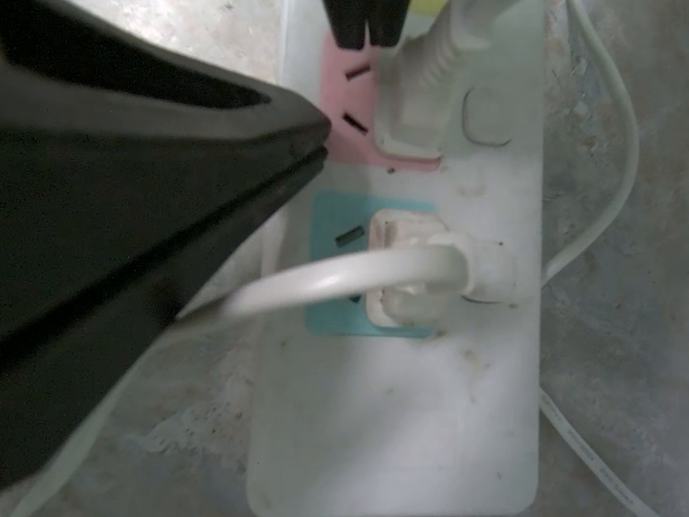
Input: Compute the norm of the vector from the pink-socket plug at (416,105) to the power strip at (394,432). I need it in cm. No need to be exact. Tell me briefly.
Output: About 8 centimetres, straight-line.
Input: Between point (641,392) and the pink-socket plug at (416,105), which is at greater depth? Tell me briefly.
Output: That's point (641,392).
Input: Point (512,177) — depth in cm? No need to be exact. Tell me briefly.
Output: 11 centimetres, roughly.
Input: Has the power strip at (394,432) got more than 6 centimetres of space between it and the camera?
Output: yes
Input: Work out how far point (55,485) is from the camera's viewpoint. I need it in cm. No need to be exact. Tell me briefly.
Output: It's roughly 12 centimetres from the lens.
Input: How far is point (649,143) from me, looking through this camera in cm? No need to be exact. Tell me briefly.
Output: 15 centimetres or so.
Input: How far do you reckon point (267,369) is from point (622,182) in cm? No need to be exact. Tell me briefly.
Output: ~14 centimetres
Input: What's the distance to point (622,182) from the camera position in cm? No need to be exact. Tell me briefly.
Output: 15 centimetres or so.
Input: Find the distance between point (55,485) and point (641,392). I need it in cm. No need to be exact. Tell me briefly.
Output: I'd say 19 centimetres.
